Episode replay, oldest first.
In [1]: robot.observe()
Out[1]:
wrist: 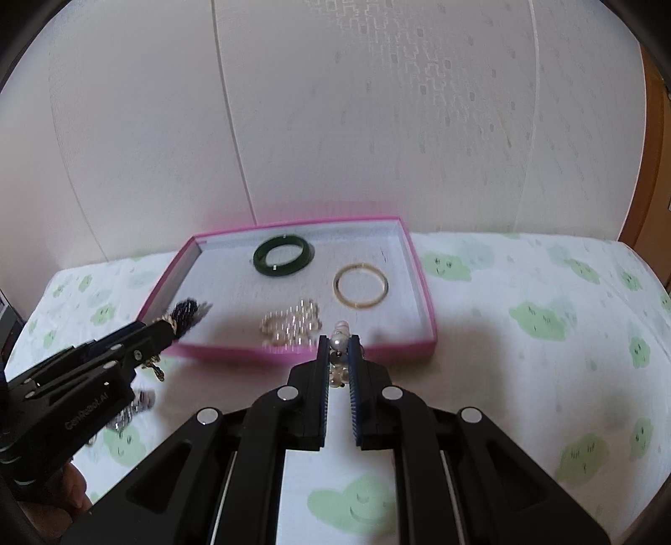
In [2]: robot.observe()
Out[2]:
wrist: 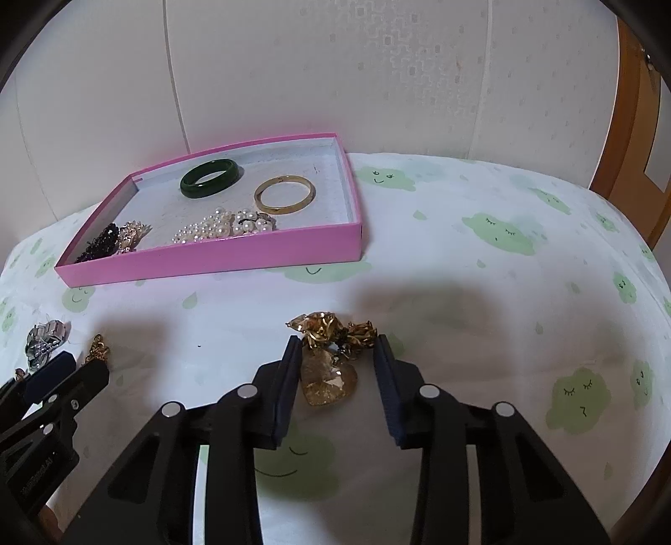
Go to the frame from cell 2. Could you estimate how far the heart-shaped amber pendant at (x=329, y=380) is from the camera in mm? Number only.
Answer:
110
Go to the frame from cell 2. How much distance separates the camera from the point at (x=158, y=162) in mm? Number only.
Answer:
272
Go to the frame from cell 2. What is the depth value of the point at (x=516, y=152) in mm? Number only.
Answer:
287
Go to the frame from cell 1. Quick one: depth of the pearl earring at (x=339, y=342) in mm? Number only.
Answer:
117
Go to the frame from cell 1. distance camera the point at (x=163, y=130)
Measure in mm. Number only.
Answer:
245
